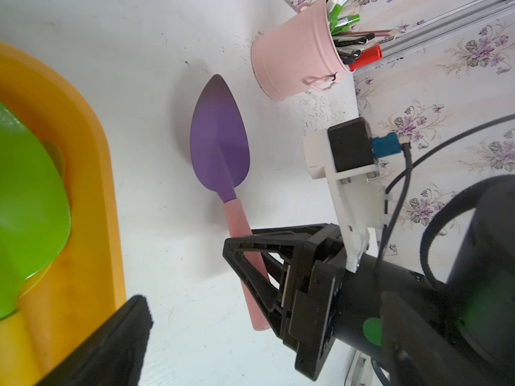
- If the purple shovel were moved to the opposite side of the gripper, would it then be to the left of the gripper from the camera's view?
- No.
- In OpenGL-style texture coordinates with v = 0 at the bottom of the image, which has the smaller v, the pink handle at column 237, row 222 or the purple shovel?
- The pink handle.
- In a sideways sweep starting at the far left edge of the camera view, does the gripper line up with the purple shovel before or after its current spot?
- Before.
- If the photo is revealed on screen with a downward wipe, which of the pink handle or the purple shovel shows up first?
- The purple shovel.
